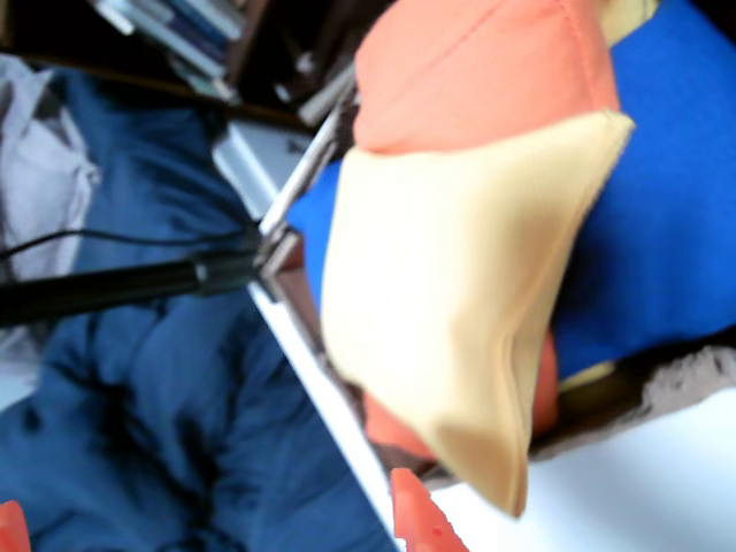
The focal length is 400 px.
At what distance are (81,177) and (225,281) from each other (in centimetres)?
45.9

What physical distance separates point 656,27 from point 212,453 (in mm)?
475

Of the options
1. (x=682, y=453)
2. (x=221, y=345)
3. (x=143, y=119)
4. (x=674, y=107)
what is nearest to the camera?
(x=674, y=107)

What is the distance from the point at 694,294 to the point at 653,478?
16.7 cm

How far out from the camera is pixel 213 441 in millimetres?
421

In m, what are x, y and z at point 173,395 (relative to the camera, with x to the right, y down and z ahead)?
(-0.197, 0.116, 0.410)

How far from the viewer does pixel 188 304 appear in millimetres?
414

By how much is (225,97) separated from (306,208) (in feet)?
1.363

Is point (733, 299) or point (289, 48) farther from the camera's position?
point (289, 48)

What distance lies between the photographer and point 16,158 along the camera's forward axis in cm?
56.0

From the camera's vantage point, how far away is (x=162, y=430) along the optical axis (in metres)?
0.419

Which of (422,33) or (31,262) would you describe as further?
(31,262)

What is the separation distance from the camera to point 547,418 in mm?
139

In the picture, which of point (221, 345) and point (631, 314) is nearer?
point (631, 314)

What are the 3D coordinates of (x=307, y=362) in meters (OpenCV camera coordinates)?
(-0.041, 0.057, 0.280)

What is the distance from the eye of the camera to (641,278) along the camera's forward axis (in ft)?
0.399

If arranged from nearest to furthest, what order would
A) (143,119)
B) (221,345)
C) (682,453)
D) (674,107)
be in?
(674,107), (682,453), (221,345), (143,119)

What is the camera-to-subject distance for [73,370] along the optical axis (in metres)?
0.475

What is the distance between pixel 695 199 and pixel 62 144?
70.8 centimetres

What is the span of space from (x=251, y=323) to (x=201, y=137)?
30.4 centimetres

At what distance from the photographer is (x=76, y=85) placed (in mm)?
550

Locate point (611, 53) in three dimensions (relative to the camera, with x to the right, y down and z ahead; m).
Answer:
(0.068, -0.063, 0.110)

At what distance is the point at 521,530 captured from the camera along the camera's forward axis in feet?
0.928
